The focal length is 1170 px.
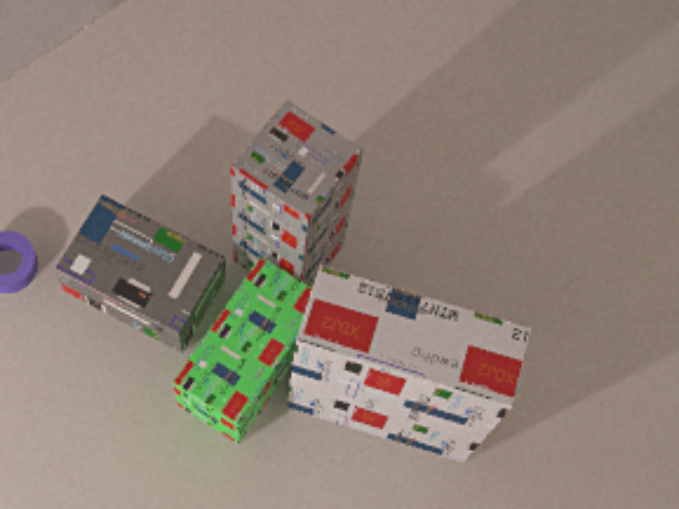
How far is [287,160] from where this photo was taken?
0.894m

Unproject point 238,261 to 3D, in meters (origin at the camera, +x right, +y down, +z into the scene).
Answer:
(-0.092, 0.006, 1.067)

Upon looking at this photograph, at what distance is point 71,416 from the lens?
3.316 ft

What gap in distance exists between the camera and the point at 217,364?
95.6cm

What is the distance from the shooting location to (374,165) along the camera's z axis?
1.121 meters

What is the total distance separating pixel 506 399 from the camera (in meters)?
0.836

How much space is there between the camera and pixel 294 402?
39.43 inches

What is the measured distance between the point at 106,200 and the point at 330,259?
20.8 cm

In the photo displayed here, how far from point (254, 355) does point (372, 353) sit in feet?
0.499

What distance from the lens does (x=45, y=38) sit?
2.063m

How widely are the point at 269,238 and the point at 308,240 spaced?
1.93 inches

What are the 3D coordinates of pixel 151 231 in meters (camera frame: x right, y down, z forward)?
(-0.165, -0.021, 1.018)

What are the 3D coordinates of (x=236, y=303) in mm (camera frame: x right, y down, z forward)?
(-87, 41, 976)

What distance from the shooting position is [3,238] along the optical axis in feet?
3.433

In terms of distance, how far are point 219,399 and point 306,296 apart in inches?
4.52

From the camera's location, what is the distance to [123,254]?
1.008 m
